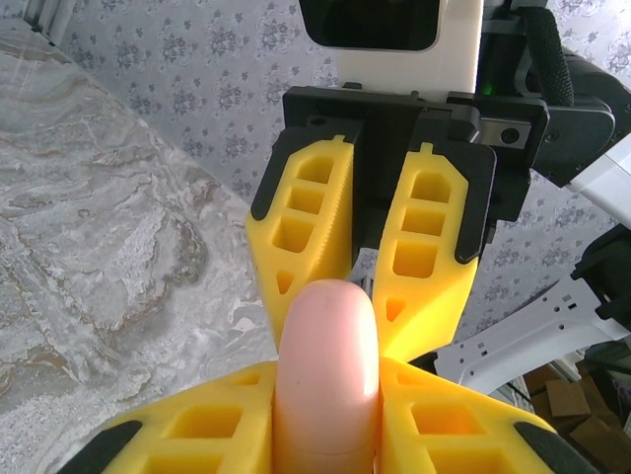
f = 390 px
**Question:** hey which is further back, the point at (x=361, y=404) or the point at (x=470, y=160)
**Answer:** the point at (x=470, y=160)

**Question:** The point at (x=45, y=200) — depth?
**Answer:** 0.423 metres

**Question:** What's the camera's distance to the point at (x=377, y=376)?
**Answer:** 0.075 metres

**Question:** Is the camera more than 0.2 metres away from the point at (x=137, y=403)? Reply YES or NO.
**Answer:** YES

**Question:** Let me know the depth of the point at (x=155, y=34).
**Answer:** 0.631 metres

